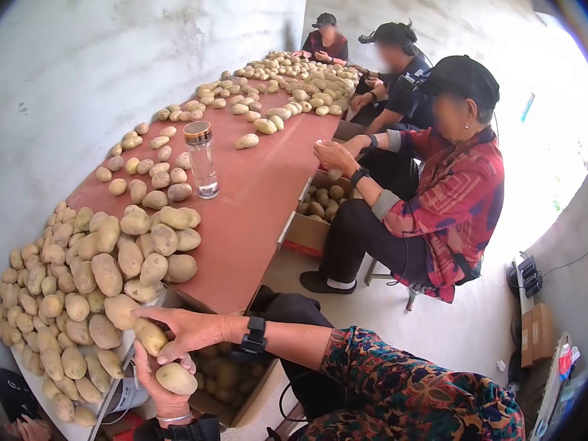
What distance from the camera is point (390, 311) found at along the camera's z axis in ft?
2.90

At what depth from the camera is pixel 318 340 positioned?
30.8 centimetres

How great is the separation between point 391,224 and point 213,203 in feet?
1.52

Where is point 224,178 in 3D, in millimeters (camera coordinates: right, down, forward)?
(-205, -127, 642)

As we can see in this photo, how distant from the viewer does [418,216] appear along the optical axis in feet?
1.57

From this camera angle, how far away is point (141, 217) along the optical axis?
1.321 ft

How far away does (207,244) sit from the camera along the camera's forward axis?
0.50 m

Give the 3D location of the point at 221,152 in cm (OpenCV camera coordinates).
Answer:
(-24.7, -23.7, 72.5)

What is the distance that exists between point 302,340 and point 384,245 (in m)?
0.37

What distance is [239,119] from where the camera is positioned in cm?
87.4

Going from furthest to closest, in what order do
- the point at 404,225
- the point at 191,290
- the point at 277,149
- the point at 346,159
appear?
the point at 277,149 > the point at 346,159 > the point at 404,225 > the point at 191,290

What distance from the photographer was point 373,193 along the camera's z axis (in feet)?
1.82

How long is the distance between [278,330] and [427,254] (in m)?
0.50

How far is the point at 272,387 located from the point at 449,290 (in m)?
0.67

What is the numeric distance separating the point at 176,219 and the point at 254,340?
291mm

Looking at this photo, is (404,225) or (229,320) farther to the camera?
(404,225)

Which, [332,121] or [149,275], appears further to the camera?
[332,121]

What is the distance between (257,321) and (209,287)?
0.18 m

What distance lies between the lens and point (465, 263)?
1.890ft

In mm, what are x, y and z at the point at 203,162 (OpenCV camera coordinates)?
(-219, -143, 506)

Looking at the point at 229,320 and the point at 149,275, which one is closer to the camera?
the point at 229,320

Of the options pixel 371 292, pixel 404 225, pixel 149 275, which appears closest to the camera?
pixel 149 275

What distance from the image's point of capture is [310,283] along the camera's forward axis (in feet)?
2.86
